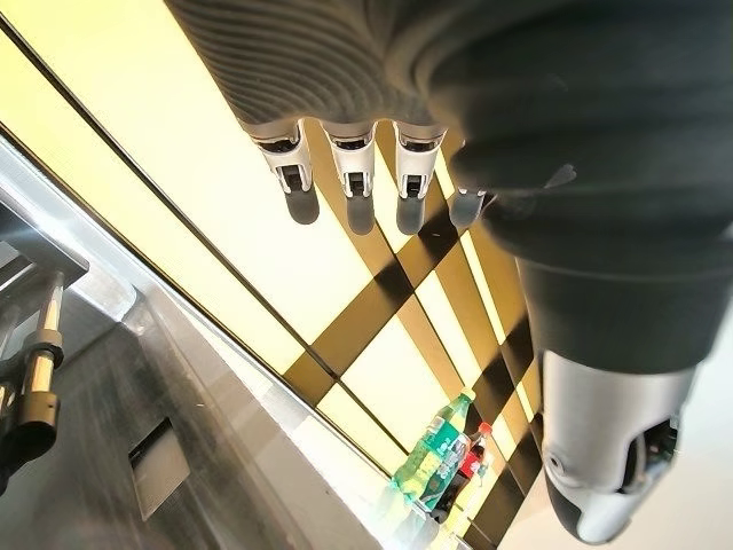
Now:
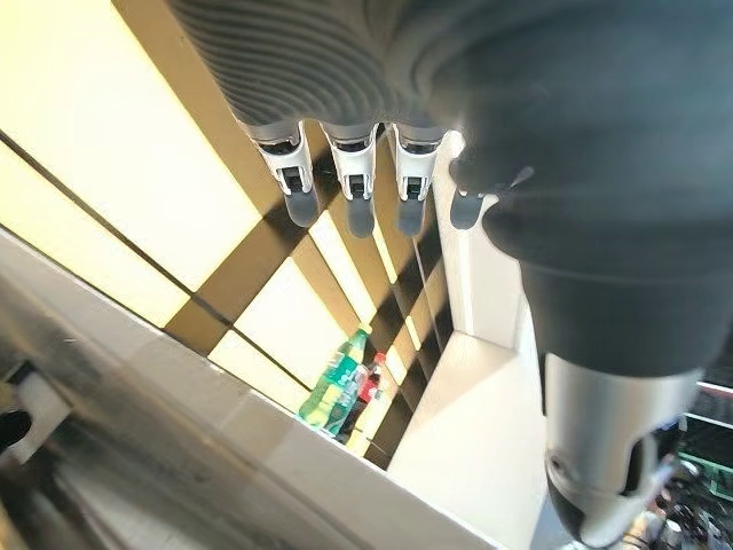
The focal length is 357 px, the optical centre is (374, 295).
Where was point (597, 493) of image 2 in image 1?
on the gripper
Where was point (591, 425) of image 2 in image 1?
on the gripper
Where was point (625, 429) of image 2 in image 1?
on the gripper
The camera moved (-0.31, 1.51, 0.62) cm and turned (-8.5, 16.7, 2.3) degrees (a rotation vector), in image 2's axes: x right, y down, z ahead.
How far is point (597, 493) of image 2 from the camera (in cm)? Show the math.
Same point in image 1: it moves with the camera, so can't triangulate
Depth ≈ 7.5 cm
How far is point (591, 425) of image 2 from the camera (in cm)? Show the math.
Same point in image 1: it moves with the camera, so can't triangulate
Depth ≈ 6.9 cm
